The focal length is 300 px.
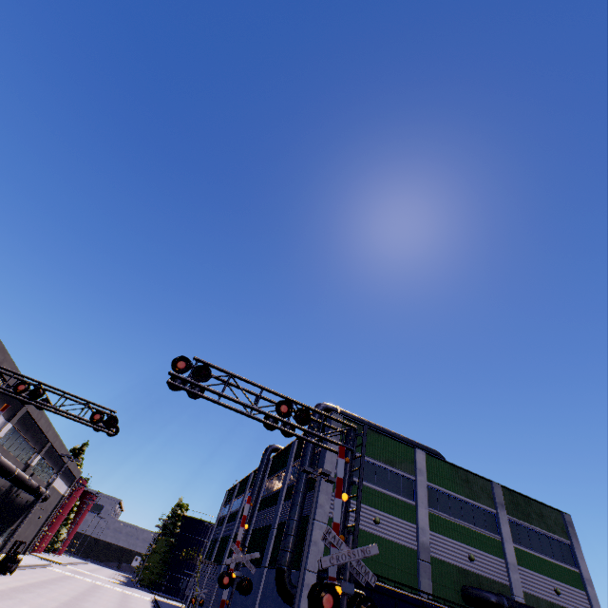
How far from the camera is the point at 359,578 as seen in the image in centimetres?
948

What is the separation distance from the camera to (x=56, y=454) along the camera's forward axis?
37.8 meters

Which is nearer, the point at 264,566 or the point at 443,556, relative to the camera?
the point at 443,556

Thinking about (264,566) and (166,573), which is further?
(166,573)

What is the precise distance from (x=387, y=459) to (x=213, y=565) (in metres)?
32.1

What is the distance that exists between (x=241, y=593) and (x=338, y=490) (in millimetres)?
12471

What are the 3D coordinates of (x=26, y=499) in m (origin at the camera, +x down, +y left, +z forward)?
(22.74, 32.36, 35.41)

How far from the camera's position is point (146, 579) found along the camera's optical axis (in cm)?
5516

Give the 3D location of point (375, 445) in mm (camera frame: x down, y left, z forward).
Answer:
(11478, -5836, 24734)

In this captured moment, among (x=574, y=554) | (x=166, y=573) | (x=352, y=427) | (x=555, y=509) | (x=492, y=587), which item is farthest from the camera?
(x=166, y=573)

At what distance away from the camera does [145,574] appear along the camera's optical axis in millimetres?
55531

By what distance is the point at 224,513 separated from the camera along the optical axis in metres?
48.2

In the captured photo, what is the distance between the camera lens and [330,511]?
20.4 metres

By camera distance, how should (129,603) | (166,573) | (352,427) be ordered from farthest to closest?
(166,573) → (129,603) → (352,427)

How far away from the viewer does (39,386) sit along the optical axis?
17062mm

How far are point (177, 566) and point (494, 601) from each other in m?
62.8

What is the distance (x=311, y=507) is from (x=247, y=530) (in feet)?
49.9

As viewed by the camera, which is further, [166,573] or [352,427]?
[166,573]

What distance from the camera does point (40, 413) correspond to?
95.2 ft

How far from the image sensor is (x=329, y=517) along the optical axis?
66.2ft

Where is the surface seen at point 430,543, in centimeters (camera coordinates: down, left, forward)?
(1717, -908, 2177)

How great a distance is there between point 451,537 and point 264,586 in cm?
1435

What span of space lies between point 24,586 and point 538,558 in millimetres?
40575
